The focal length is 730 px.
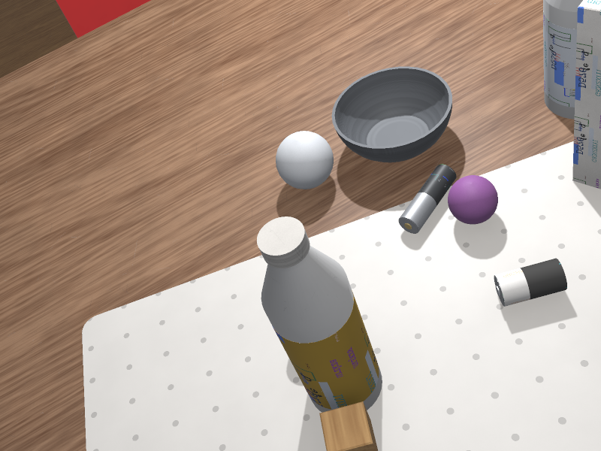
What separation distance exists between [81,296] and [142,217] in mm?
104

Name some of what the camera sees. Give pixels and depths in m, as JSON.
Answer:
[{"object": "bowl", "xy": [393, 113], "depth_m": 0.755}, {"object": "battery", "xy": [427, 198], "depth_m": 0.650}, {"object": "ball", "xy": [472, 199], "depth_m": 0.613}]

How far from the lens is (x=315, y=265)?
0.451 metres

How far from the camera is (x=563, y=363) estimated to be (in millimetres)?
539

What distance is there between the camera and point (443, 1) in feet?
2.856

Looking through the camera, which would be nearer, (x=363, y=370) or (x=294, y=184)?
(x=363, y=370)

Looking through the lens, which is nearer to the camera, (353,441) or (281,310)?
(281,310)

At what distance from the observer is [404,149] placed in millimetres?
669

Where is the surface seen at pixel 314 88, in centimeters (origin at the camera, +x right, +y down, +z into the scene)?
(1.6, -15.6, 82.7)

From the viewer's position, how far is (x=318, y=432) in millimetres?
554

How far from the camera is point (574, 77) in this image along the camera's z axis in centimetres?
65.8

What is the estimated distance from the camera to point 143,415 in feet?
1.981

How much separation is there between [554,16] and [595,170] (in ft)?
0.448

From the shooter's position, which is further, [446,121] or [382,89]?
[382,89]

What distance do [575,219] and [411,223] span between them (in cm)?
13.8

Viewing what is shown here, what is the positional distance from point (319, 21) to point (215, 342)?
0.462 meters

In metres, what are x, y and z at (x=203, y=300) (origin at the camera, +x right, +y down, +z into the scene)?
(-0.088, 0.068, 0.667)

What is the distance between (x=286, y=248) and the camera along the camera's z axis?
1.413 feet
